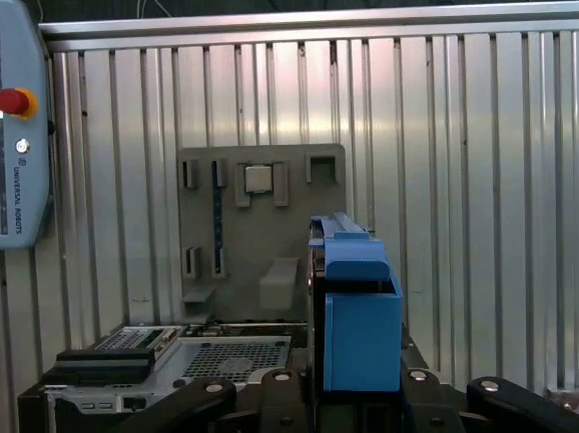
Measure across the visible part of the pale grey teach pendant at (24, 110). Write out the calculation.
Physical size ≈ 28.7 cm
Endpoints: (24, 4), (24, 247)
Size in the image = 247 - 4 = 243 px
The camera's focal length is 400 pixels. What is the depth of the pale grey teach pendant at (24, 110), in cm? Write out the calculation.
Depth = focal length × physical size / size in the image = 400 × 28.7 / 243 = 47.2 cm
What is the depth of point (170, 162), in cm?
50.3
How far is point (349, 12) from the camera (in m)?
0.493
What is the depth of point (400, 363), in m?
0.108
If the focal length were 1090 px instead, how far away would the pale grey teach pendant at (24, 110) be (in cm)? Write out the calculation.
Depth = focal length × physical size / size in the image = 1090 × 28.7 / 243 = 128.7 cm
